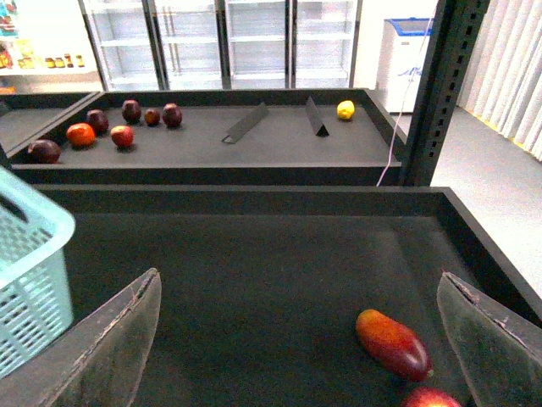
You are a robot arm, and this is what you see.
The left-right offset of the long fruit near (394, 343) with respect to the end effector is 16.7 centimetres to the right.
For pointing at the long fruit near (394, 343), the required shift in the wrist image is down.
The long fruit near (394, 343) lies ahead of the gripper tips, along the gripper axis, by 24.2 centimetres.
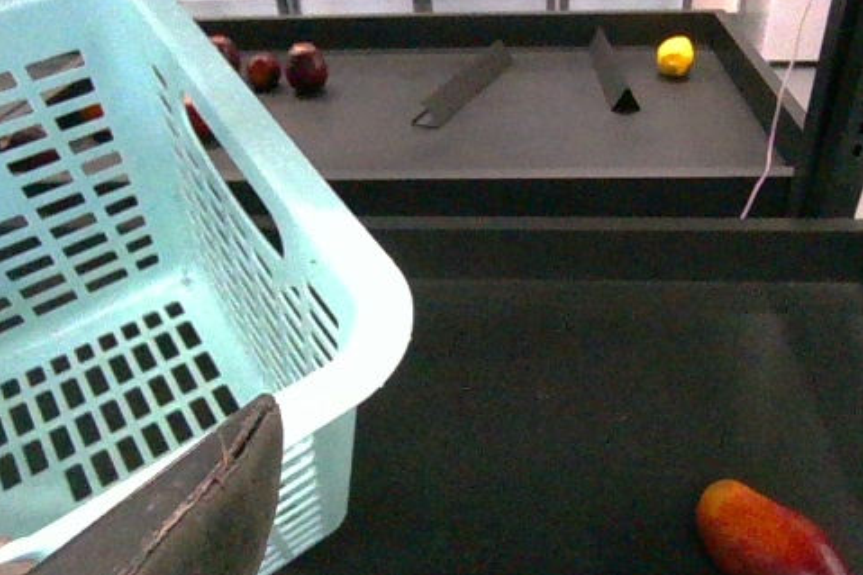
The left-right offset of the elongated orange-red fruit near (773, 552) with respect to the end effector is 16.1 centimetres to the right.
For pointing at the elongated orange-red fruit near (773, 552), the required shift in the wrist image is down.
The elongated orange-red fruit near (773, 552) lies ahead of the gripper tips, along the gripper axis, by 23.9 centimetres.
